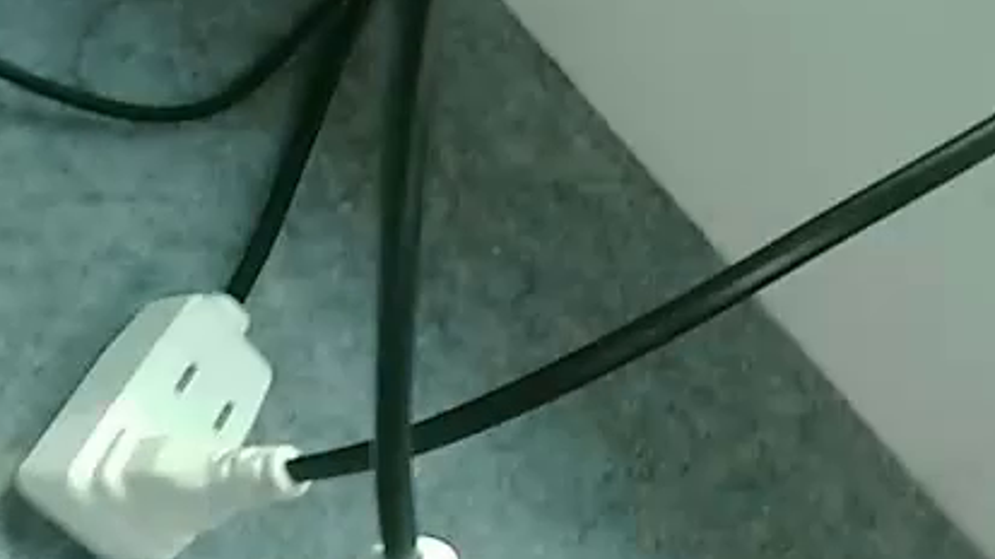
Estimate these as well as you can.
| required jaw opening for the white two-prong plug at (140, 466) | 5.9 centimetres |
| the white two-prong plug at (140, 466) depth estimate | 22.2 centimetres |
